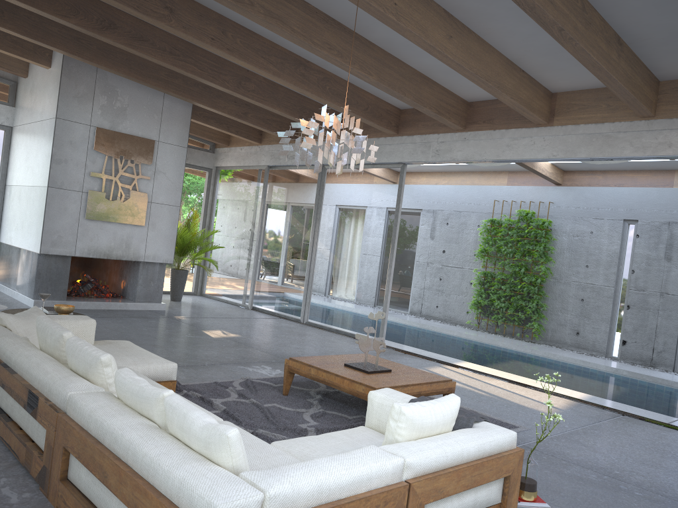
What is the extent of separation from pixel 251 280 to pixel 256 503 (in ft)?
30.3

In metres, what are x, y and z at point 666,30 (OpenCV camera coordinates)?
(2.84, -1.94, 5.08)

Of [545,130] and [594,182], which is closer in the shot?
[545,130]

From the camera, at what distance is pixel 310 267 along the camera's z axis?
10094mm

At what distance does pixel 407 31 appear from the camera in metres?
5.17

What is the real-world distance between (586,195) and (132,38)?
8221 mm

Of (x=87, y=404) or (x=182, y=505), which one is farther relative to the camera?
(x=87, y=404)

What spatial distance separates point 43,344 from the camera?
3698 mm

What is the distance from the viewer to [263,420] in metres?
4.45

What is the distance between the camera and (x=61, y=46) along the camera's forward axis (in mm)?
7568

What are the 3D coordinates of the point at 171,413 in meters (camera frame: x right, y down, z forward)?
(-0.69, 0.66, 2.43)

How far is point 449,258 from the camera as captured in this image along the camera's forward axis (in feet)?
42.7

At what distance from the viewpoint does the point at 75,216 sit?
8480 millimetres

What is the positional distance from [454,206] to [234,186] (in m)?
4.84

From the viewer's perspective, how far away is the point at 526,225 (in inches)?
454

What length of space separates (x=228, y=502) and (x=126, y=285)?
8361 mm

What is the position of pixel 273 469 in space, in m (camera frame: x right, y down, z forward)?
(-0.25, 0.80, 2.19)

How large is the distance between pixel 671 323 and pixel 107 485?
9.78m

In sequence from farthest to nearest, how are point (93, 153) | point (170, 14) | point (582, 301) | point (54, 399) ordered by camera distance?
point (582, 301) → point (93, 153) → point (170, 14) → point (54, 399)

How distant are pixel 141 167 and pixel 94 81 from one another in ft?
4.52

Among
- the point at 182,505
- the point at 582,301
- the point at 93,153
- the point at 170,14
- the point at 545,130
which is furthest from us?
the point at 582,301

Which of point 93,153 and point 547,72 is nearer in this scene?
point 547,72

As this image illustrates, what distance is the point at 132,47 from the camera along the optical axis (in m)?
7.02
